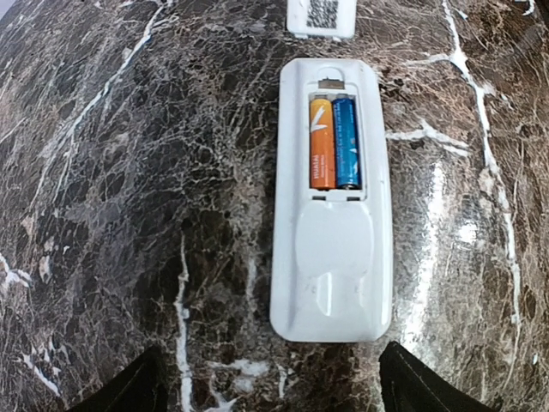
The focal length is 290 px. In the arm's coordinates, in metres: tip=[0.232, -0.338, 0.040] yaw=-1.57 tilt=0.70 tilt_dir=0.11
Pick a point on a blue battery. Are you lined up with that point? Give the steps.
Blue battery: at (347, 169)
Spot straight below the gripper: (279, 348)
Error right in the picture ≈ 0.030 m
Error up in the picture ≈ 0.073 m
Picture right, in the arm's axes = (cos(yaw), sin(yaw)) = (cos(-1.57), sin(-1.57)) = (0.001, -1.000)
Picture up, in the arm's axes = (-sin(yaw), cos(yaw)) = (1.000, 0.001)
Move = error right · picture right + error up · picture up = 0.030 · (0.001, -1.000) + 0.073 · (1.000, 0.001) = (0.073, -0.030) m
New position = tip + move = (0.232, -0.338) + (0.073, -0.030) = (0.305, -0.368) m
Length of the move = √(0.073² + (-0.030)²) = 0.079 m
Lined up (within 0.02 m)? 0.079 ≥ 0.02, so no
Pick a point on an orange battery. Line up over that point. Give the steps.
Orange battery: at (322, 142)
Spot straight below the gripper: (279, 348)
Error right in the picture ≈ 0.021 m
Error up in the picture ≈ 0.085 m
Picture right, in the arm's axes = (cos(yaw), sin(yaw)) = (cos(-1.57), sin(-1.57)) = (0.001, -1.000)
Picture up, in the arm's axes = (-sin(yaw), cos(yaw)) = (1.000, 0.001)
Move = error right · picture right + error up · picture up = 0.021 · (0.001, -1.000) + 0.085 · (1.000, 0.001) = (0.085, -0.021) m
New position = tip + move = (0.232, -0.338) + (0.085, -0.021) = (0.317, -0.359) m
Length of the move = √(0.085² + (-0.021)²) = 0.088 m
Lined up before moving (within 0.02 m)? 0.088 ≥ 0.02, so no
